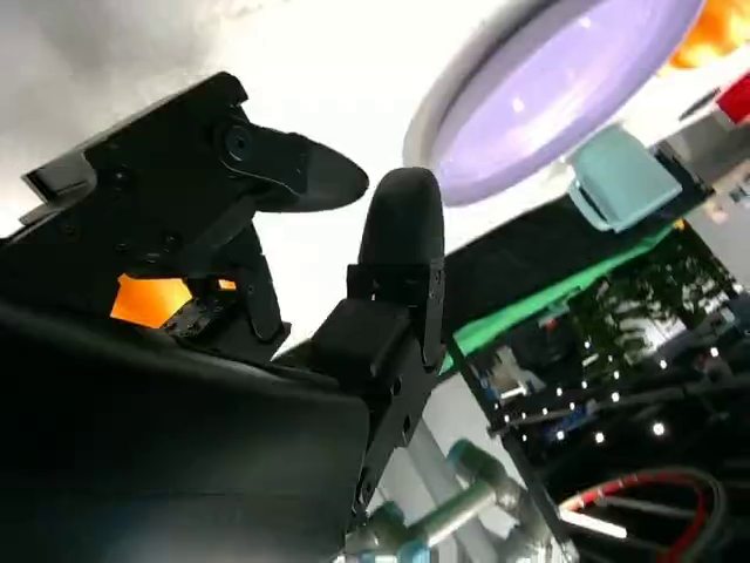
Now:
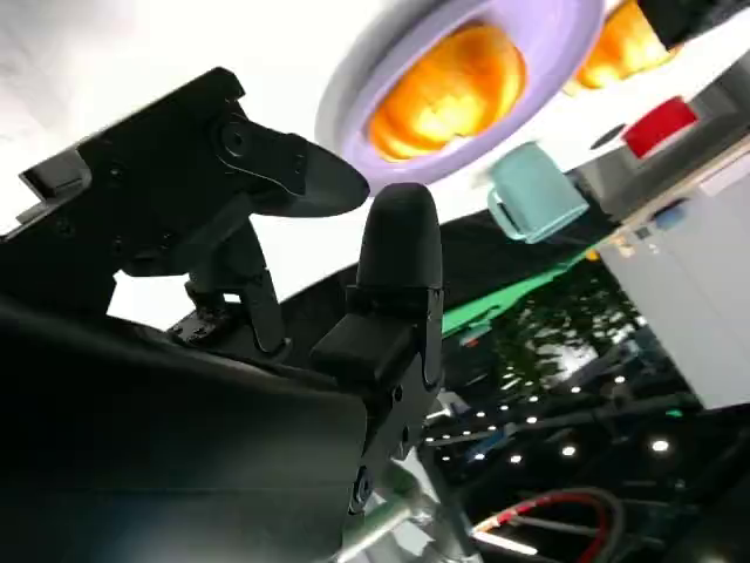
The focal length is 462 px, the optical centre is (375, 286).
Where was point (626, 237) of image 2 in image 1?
[718, 201]
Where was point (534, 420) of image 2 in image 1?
[618, 397]
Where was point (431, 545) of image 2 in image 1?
[517, 528]
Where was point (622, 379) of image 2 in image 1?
[717, 351]
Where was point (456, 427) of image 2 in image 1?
[534, 406]
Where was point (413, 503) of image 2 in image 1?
[498, 487]
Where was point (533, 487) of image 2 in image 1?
[621, 466]
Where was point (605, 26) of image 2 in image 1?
[705, 6]
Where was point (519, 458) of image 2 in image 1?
[604, 436]
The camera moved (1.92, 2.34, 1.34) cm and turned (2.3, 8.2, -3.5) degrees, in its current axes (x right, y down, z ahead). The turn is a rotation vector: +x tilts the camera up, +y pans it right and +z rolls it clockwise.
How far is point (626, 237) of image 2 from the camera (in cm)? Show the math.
Match in image 1: (718, 201)
Lens distortion: small
Without the rotation = (718, 201) rotated by (-2.3, -8.2, 3.5) degrees = (627, 244)
Shift in y = 244 - 237 = 7 px, too small to triangulate
Depth ≈ 243.8 cm
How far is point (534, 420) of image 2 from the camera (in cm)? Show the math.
Match in image 1: (618, 397)
Lens distortion: small
Without the rotation = (618, 397) rotated by (-2.3, -8.2, 3.5) degrees = (534, 421)
Shift in y = 421 - 420 = 1 px, too small to triangulate
Depth ≈ 496.7 cm
